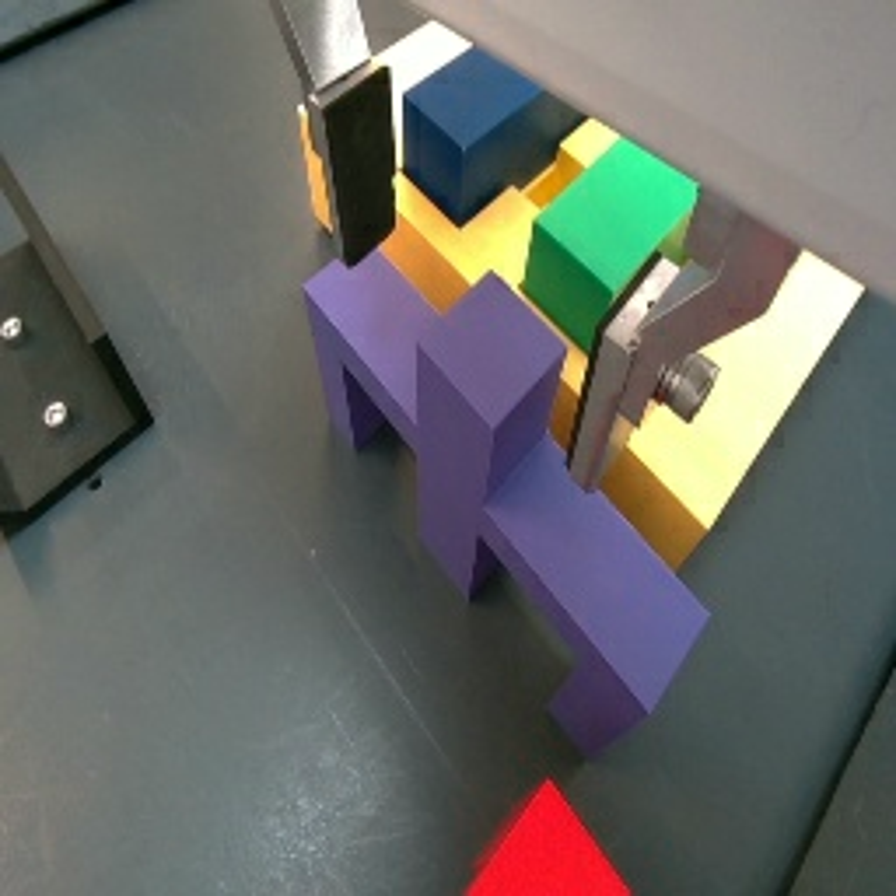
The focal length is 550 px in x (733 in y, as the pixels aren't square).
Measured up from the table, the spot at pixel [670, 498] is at 51 mm.
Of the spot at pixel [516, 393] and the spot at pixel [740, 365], the spot at pixel [516, 393] is higher.
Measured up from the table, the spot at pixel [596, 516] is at 67 mm.
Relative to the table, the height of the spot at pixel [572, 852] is 67 mm.
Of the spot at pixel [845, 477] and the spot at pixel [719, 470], the spot at pixel [719, 470] is higher.
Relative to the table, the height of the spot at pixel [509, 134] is 74 mm.
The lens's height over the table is 216 mm.
